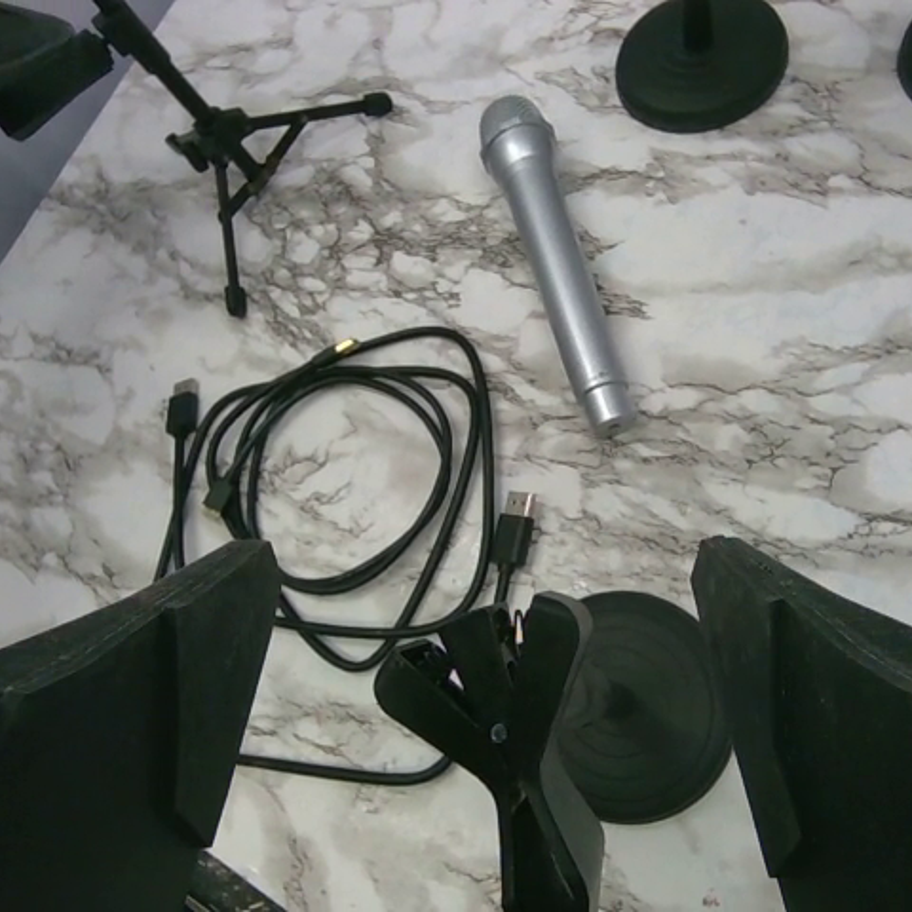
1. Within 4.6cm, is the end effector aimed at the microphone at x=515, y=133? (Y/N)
N
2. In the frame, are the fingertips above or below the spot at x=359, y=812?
above
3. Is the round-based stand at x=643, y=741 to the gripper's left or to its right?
right
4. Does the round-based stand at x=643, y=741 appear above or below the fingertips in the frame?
below
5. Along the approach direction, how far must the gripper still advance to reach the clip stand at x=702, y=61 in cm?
42
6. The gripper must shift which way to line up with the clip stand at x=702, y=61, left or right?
right
